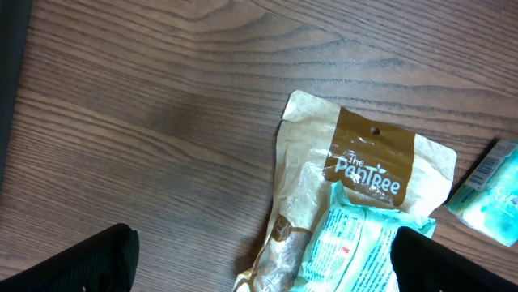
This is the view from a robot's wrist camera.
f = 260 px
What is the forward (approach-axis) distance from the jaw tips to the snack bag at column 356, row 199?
9.6 cm more.
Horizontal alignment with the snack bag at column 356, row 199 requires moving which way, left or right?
Right!
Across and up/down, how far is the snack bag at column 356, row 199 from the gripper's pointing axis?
Shift 7.6 cm to the right and 5.6 cm down.
